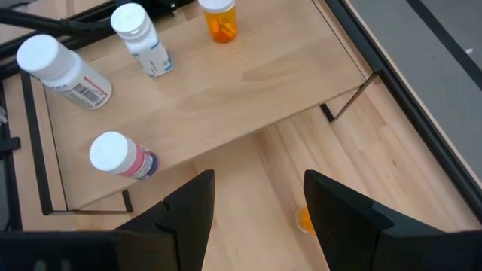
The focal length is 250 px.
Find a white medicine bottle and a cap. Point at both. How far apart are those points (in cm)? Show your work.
White medicine bottle: pixel (131, 22), depth ~ 26.2 cm
Cap: pixel (46, 59), depth ~ 24.9 cm
Gap across the image ~ 9.3 cm
Depth gap = 26.2 - 24.9 = 1.3 cm
Total distance = sqrt(gap across the image**2 + depth gap**2) = sqrt(9.3**2 + 1.3**2) = 9.4 cm
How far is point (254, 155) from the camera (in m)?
0.44
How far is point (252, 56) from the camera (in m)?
0.34
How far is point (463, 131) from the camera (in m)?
1.26
